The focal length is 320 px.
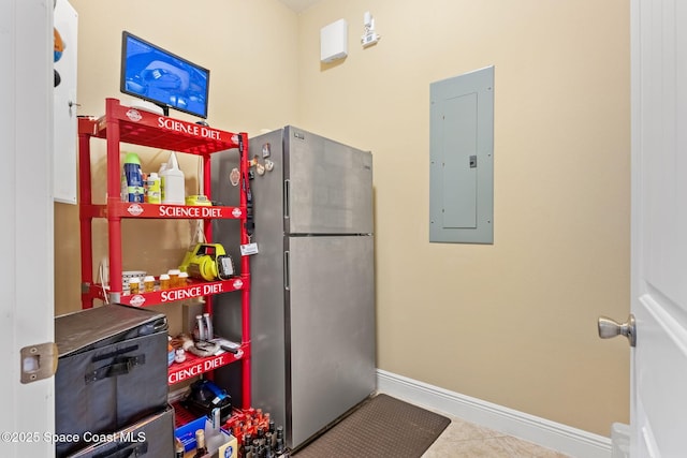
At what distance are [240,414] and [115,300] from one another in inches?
34.9

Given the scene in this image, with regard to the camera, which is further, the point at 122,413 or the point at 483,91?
the point at 483,91

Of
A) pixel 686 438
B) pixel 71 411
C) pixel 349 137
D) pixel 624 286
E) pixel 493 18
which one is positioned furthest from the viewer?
pixel 349 137

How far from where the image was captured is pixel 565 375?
1.69m

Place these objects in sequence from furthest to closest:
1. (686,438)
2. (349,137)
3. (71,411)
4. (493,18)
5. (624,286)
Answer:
(349,137)
(493,18)
(624,286)
(71,411)
(686,438)

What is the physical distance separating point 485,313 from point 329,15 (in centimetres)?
255

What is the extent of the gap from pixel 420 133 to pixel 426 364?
156 centimetres

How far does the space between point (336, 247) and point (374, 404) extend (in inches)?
43.5

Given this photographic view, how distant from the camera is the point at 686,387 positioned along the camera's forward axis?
0.37 metres

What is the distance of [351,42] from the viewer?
97.0 inches

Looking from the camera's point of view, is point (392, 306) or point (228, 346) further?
point (392, 306)

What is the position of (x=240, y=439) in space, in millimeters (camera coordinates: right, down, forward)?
(-500, 1025, 1542)

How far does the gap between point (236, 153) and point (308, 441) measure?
169cm

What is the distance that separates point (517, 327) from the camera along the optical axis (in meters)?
1.81

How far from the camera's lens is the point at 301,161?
1735 millimetres

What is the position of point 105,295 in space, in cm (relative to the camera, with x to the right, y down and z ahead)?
(-105, 29, 139)

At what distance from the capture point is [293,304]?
168cm

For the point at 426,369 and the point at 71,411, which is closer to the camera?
the point at 71,411

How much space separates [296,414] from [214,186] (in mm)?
1443

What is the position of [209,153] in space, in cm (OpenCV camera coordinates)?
(-83, -47, 197)

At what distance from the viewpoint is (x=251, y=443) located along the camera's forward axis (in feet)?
4.82

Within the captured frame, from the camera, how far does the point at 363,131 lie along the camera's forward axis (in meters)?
2.43

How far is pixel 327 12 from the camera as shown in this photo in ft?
8.49
